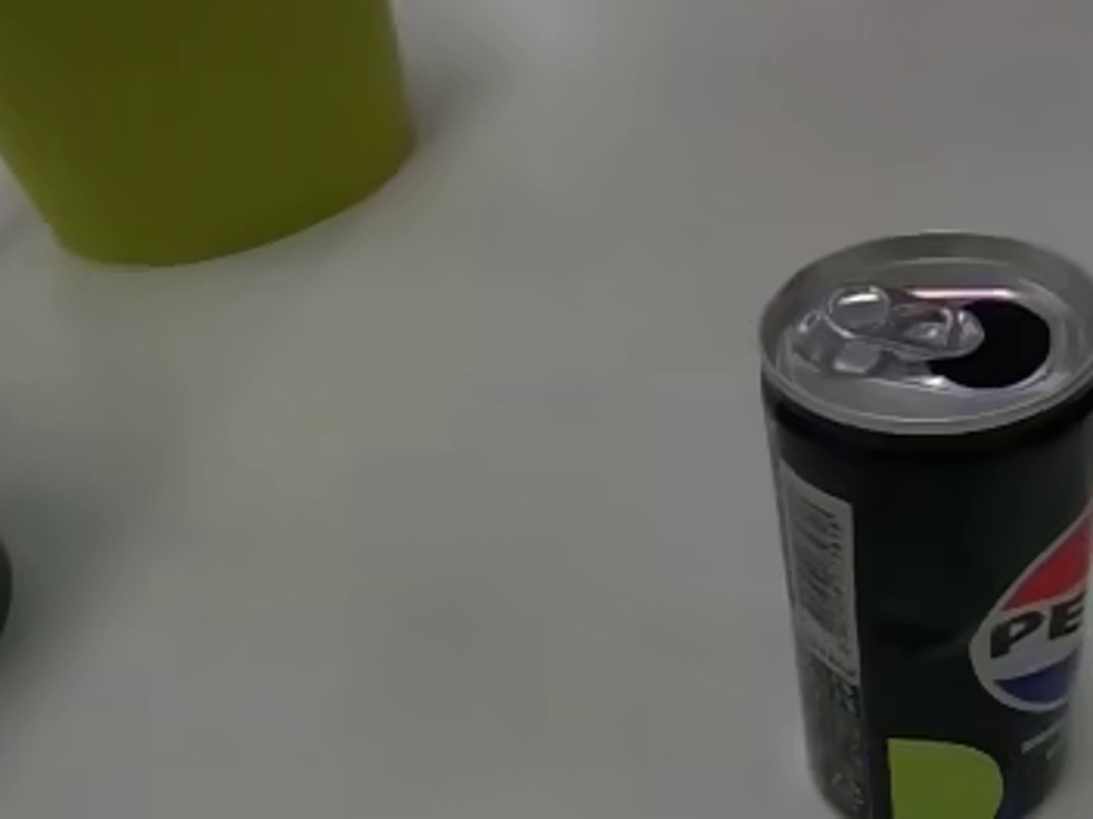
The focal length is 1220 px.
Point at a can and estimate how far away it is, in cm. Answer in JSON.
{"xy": [936, 451], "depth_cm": 17.1}
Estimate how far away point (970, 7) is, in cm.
53.0
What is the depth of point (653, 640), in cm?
28.7
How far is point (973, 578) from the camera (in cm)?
18.7
